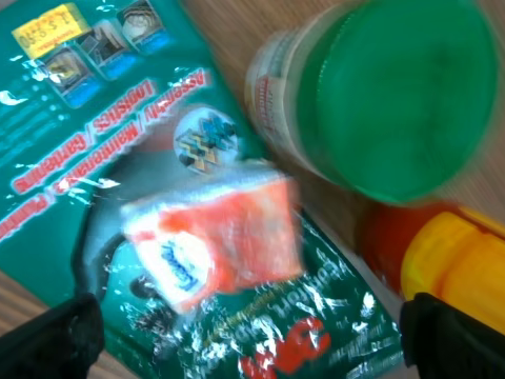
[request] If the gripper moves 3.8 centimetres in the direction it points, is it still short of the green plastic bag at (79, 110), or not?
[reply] yes
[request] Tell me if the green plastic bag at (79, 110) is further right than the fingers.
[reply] no
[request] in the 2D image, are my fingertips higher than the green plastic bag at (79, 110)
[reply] no
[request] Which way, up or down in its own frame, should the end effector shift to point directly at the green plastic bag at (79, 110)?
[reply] up
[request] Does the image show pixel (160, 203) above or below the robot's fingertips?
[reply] above
